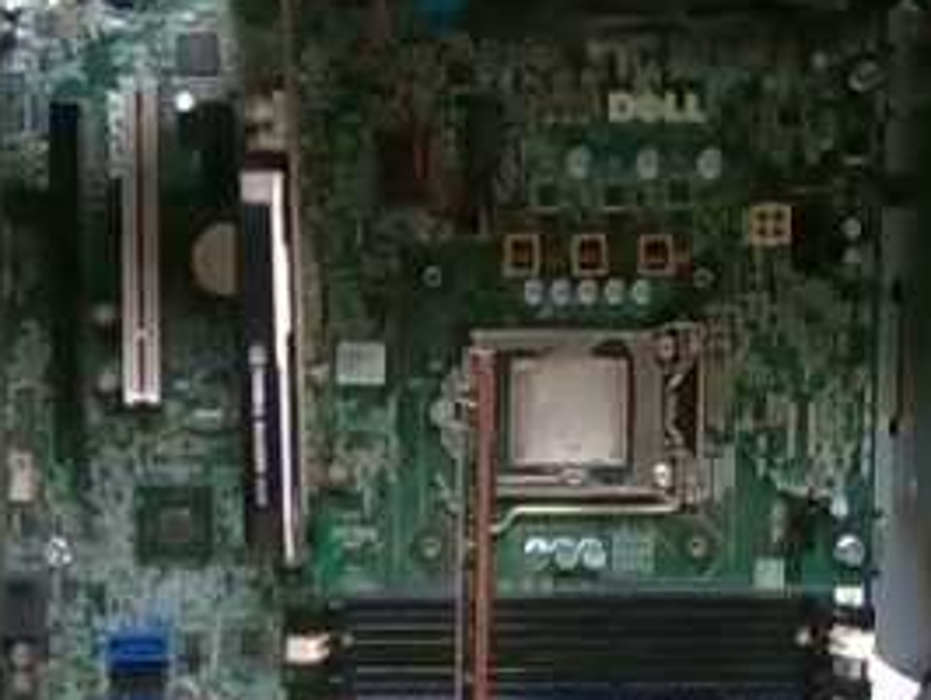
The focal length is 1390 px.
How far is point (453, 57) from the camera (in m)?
0.380
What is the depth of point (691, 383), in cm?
38.6
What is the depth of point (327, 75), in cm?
38.0
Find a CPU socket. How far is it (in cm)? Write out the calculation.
Location: (593, 404)
Endpoints: (587, 335), (591, 510)
Size in the image = sqrt((591 - 587)^2 + (510 - 335)^2) = 175 px
Actual size ≈ 4.9 cm
Distance from the camera = focal length * actual size / size in the image = 1390 * 4.9 / 175 = 38.9 cm
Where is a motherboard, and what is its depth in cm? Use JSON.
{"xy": [281, 194], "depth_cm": 31.5}
